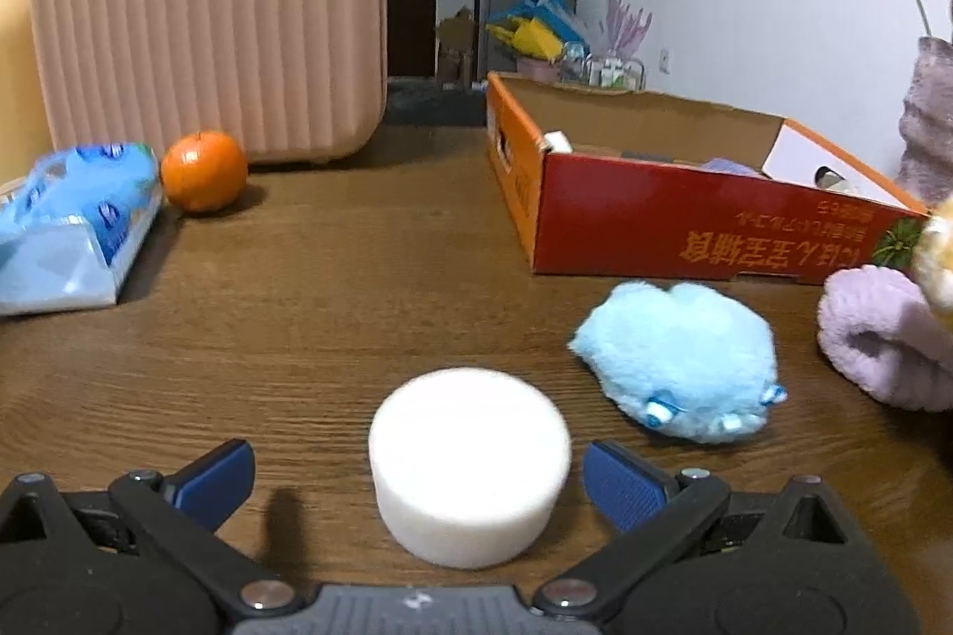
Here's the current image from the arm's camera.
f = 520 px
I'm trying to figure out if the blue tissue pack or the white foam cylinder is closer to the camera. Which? white foam cylinder
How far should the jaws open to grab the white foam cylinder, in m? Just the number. 0.056
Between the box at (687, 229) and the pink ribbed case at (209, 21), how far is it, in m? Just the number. 0.350
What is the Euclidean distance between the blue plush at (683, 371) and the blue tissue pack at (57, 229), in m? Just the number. 0.291
